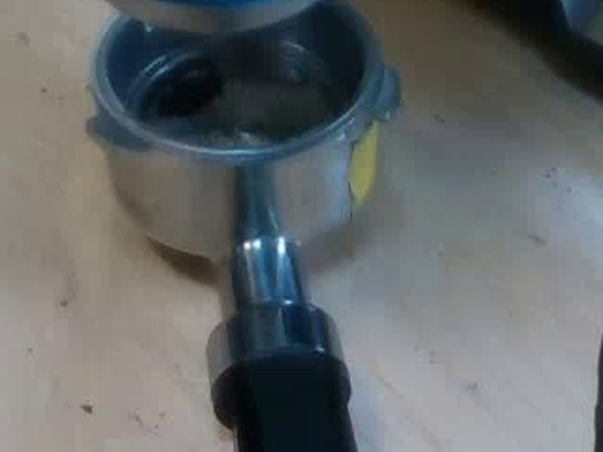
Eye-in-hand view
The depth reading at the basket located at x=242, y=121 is 10.0 inches.
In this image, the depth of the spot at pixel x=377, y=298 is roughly 9.7 inches.
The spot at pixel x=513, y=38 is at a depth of 11.8 inches.
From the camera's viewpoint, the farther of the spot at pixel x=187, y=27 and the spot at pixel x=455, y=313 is the spot at pixel x=455, y=313.
